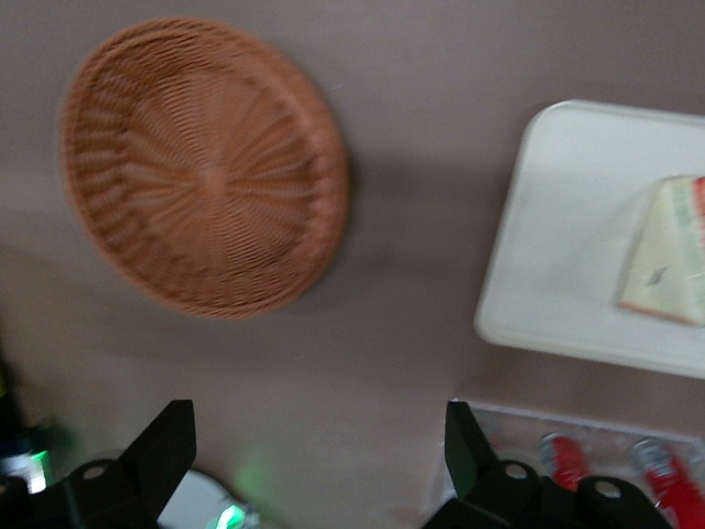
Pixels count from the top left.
**Question:** Would nudging the camera leftward bring the sandwich closer to the middle of the view?
**Answer:** No.

**Question:** Is less or more of the sandwich found on the photo's left half than on its right half?
**Answer:** Less.

